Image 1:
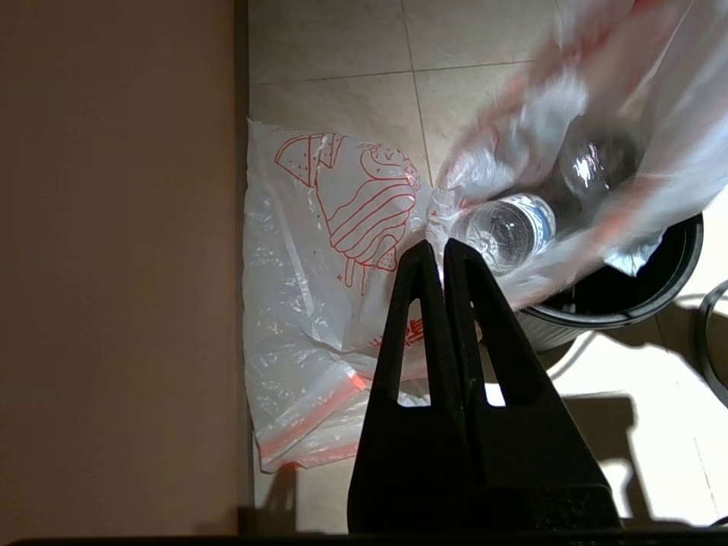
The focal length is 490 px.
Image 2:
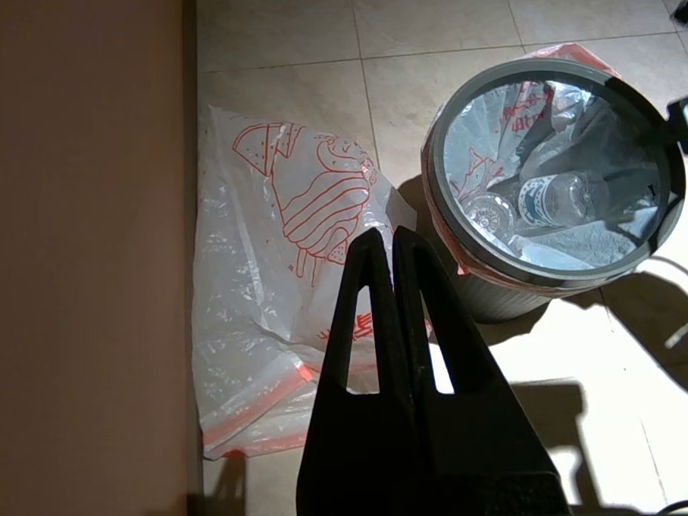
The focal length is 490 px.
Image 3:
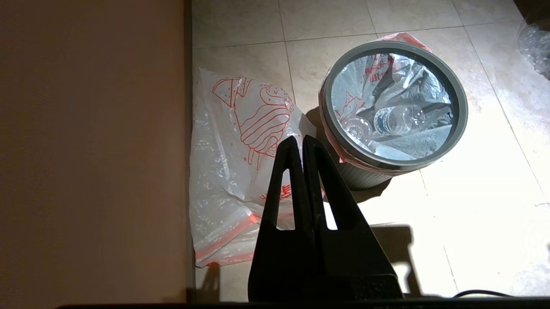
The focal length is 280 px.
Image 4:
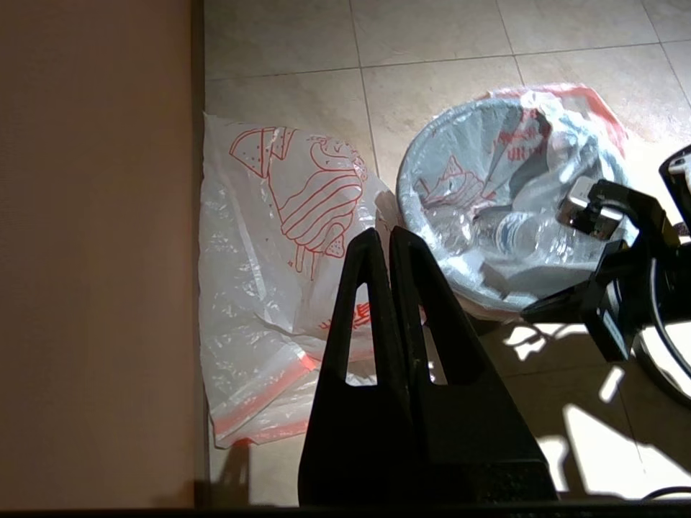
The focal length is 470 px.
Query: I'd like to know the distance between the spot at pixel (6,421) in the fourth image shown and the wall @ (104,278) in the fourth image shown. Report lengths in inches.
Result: around 6 inches
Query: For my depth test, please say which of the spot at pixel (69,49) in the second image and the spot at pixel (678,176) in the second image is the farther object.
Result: the spot at pixel (678,176) in the second image
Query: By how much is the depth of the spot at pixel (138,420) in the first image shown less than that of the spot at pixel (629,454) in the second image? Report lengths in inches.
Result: 13 inches
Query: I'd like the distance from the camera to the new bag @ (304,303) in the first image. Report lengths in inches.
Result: around 25 inches
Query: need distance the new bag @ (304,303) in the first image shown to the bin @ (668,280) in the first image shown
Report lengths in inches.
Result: around 16 inches
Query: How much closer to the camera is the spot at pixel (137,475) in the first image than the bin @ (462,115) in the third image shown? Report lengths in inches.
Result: 7 inches
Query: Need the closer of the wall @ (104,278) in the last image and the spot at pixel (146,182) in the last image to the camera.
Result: the wall @ (104,278) in the last image
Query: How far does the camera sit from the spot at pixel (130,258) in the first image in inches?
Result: around 14 inches
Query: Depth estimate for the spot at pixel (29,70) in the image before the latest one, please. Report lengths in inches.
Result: around 8 inches
